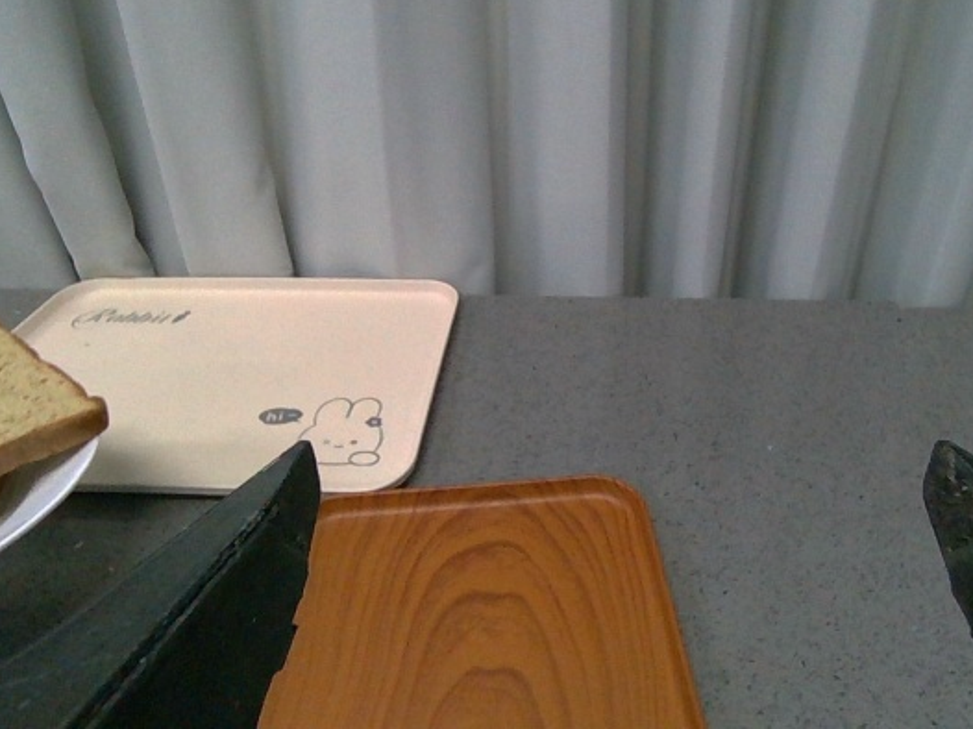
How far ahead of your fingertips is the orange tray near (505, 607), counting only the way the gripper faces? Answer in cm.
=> 18.8 centimetres
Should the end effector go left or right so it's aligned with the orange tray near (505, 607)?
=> left
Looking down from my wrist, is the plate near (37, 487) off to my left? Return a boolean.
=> true
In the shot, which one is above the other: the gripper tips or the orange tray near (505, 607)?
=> the gripper tips
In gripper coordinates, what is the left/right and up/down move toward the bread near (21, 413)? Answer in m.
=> left by 0.261 metres, then down by 0.156 metres
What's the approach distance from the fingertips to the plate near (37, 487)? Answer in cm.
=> 17.7 centimetres
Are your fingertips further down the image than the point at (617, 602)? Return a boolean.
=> false
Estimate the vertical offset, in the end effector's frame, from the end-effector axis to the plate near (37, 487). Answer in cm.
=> down by 18.3 centimetres
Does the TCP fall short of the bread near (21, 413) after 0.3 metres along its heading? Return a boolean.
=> false
